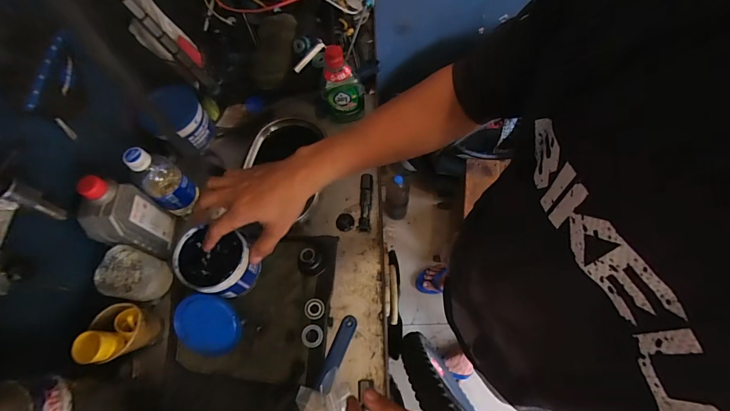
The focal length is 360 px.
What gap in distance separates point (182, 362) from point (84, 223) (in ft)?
0.81

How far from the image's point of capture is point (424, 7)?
102.4 centimetres

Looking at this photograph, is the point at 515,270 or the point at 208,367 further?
the point at 208,367

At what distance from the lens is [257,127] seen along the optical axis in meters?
0.71

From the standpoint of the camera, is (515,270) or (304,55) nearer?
(515,270)

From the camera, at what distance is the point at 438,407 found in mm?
670

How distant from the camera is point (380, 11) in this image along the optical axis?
1.02 metres

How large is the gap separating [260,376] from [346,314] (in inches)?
6.05

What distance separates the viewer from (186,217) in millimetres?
650

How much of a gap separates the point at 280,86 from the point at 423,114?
382 millimetres

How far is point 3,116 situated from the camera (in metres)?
0.41

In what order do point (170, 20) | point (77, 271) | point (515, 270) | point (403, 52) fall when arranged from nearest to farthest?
point (515, 270) < point (77, 271) < point (170, 20) < point (403, 52)

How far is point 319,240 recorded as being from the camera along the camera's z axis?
0.61m

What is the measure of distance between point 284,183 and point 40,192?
0.30 meters

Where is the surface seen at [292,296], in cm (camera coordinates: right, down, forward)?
(-11.5, 14.4, 56.5)

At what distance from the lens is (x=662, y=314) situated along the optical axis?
0.19 metres

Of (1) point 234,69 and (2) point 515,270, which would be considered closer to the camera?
(2) point 515,270

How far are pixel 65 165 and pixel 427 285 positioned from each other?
116.2cm

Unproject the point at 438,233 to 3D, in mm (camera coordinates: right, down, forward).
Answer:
(304, 114, 1471)

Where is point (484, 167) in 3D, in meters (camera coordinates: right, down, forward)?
(0.379, -0.122, 1.136)

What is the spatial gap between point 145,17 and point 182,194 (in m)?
0.28

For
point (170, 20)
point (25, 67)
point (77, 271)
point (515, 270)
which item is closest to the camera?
point (515, 270)

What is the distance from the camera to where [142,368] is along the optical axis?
0.55 m
